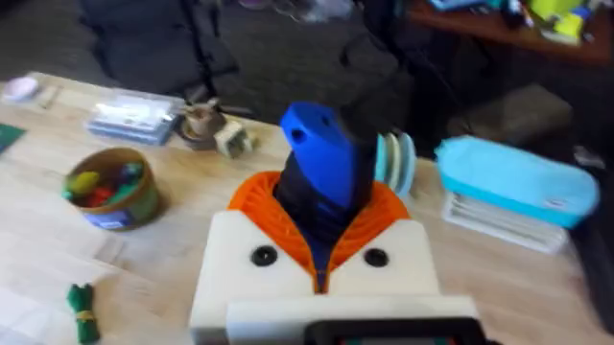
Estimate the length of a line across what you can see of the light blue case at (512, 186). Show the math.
Actual size: about 9.9 cm
Edge pixels: (506, 208), (524, 151)
Apparent size = sqrt((524 - 506)^2 + (208 - 151)^2) = 60 px
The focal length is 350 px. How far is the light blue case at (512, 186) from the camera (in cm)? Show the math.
Distance = focal length * actual size / apparent size = 350 * 9.9 / 60 = 57.8 cm
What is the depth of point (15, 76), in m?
2.475
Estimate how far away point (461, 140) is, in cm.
59.1
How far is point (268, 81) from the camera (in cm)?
233.6
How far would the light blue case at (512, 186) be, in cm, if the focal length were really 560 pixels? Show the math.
Distance = focal length * actual size / apparent size = 560 * 9.9 / 60 = 92.4 cm
